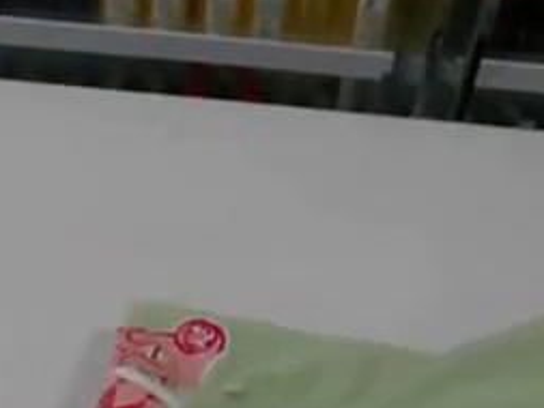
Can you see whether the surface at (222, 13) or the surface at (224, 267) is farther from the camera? surface at (222, 13)
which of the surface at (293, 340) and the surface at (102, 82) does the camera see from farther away surface at (102, 82)
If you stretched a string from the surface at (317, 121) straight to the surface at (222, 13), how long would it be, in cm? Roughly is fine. 56
